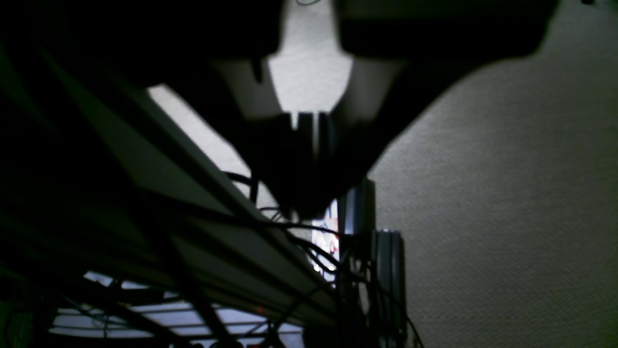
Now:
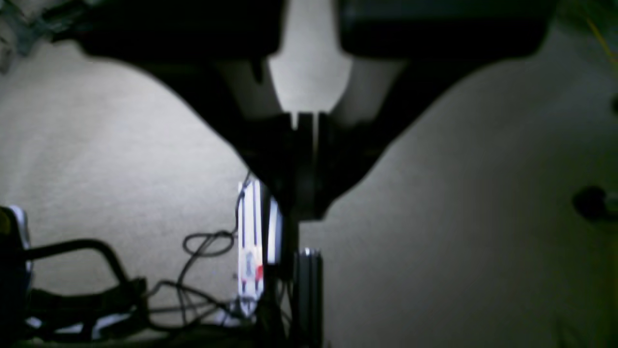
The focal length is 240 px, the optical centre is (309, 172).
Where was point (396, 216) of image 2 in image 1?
[497, 199]
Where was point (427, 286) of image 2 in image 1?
[540, 278]
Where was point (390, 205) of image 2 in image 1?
[488, 186]
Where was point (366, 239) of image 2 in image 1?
[456, 222]
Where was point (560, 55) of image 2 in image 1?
out of view
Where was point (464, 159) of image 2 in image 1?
[579, 138]
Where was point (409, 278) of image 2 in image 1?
[516, 268]
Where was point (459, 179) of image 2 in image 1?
[576, 159]
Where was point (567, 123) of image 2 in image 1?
out of view
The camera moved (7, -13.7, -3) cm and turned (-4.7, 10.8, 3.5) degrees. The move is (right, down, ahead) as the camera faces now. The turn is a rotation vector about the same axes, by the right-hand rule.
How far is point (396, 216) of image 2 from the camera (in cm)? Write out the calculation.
In image 1: (497, 199)
Lens distortion: too large to triangulate
Depth by eye ≈ 69.1 cm
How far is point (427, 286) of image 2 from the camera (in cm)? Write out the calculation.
In image 1: (540, 278)
Lens distortion: too large to triangulate
Depth by eye ≈ 60.9 cm
